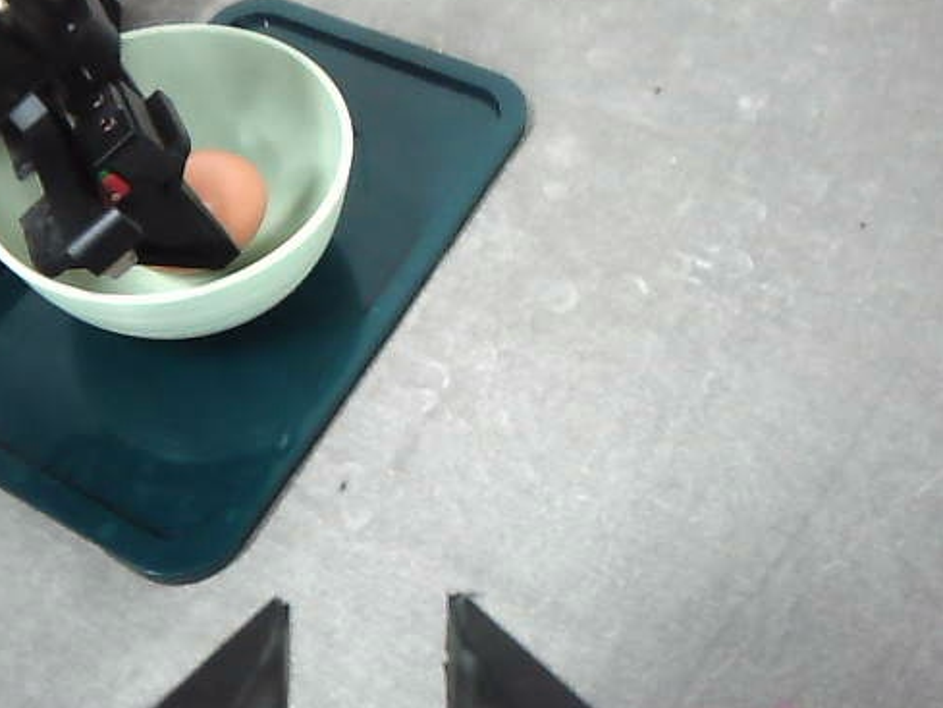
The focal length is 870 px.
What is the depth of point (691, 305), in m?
0.34
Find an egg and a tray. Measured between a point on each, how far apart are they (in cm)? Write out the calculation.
Egg: pixel (224, 195), depth ~ 32.9 cm
Tray: pixel (203, 404), depth ~ 32.4 cm
Gap across the image ~ 7.9 cm
Depth gap = 32.9 - 32.4 = 0.5 cm
Distance = sqrt(gap across the image**2 + depth gap**2) = sqrt(7.9**2 + 0.5**2) = 7.9 cm
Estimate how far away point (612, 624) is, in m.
0.28
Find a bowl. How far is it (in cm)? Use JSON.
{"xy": [284, 122], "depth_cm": 34.1}
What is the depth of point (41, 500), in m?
0.30
